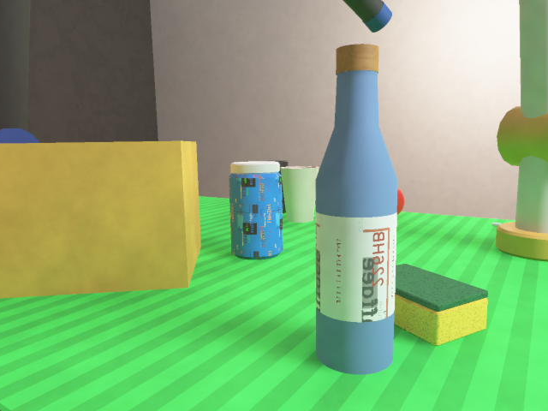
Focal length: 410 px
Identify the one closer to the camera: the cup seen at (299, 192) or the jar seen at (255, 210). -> The jar
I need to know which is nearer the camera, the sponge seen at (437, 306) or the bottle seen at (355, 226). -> The bottle
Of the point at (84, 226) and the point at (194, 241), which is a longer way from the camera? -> The point at (194, 241)
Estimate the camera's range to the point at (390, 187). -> About 28.3 centimetres
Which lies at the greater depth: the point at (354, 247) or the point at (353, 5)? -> The point at (353, 5)
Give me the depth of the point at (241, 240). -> About 59.0 centimetres
